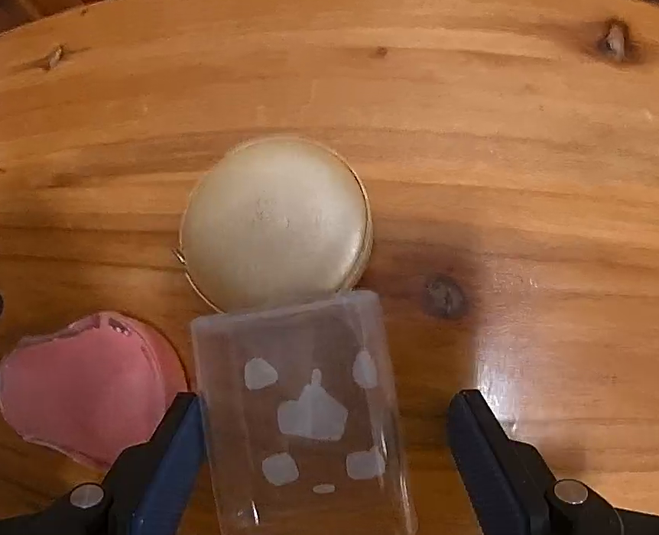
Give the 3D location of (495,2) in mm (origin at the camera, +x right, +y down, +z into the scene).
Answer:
(58, -92, 139)

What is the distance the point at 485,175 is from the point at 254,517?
0.368 ft

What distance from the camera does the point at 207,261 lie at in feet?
0.390

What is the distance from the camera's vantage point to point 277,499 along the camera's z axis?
0.349 ft

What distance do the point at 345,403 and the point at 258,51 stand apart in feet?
0.382

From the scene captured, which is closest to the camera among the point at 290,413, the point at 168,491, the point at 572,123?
the point at 168,491

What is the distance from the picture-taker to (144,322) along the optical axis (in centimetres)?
13.6

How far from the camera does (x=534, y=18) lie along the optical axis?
135 mm

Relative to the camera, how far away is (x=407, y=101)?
0.136 m

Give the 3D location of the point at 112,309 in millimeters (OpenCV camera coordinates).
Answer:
(-69, 13, 138)

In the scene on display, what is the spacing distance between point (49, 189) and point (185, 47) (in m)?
0.073

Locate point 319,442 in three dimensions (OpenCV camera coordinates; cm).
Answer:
(-0.2, 4.1, 10.6)

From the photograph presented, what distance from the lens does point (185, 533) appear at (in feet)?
0.399

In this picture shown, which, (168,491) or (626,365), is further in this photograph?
(626,365)

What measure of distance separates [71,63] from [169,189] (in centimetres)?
8.6

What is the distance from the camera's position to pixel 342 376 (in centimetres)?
10.4

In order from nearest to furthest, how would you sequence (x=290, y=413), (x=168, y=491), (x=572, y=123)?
(x=168, y=491), (x=290, y=413), (x=572, y=123)

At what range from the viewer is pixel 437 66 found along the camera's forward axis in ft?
0.448

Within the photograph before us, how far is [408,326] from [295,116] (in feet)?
0.236

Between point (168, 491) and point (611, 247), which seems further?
point (611, 247)

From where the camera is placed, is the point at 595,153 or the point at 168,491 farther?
the point at 595,153

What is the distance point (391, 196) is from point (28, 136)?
0.147 m

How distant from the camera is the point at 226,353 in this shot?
0.110m
